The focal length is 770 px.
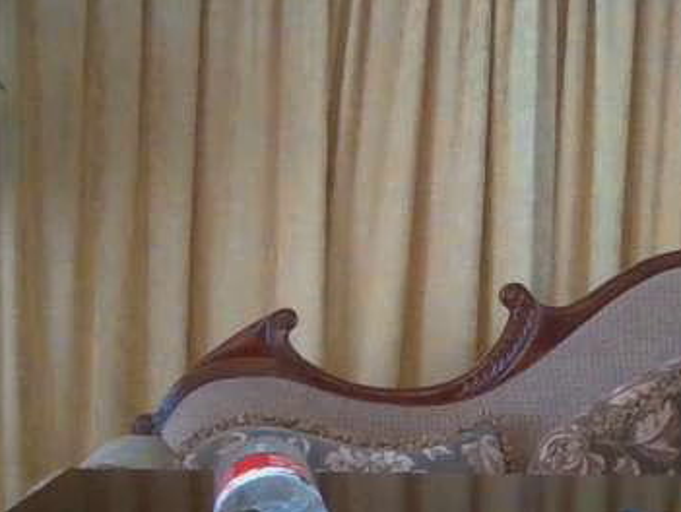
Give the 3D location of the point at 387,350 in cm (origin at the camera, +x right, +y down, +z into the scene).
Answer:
(14.6, 29.1, 233.9)

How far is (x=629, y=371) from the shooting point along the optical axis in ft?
5.647

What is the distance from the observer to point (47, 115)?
7.709 feet

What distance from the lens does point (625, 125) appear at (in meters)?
2.390

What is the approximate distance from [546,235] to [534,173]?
19.3 centimetres

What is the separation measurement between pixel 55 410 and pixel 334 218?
1020mm

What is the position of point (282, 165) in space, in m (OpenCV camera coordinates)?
(-0.169, -0.265, 2.365)

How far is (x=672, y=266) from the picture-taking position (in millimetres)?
1816

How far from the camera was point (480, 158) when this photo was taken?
2.338 metres

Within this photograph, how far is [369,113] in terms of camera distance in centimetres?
238.9

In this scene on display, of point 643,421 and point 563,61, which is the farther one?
point 563,61

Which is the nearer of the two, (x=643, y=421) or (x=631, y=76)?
(x=643, y=421)

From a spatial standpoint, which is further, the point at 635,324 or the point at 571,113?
the point at 571,113

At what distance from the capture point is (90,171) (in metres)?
2.348

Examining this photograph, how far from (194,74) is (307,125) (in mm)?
360

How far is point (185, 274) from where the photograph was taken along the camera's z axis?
232.9 cm

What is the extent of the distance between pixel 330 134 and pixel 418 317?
610mm

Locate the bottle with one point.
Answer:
[268,509]
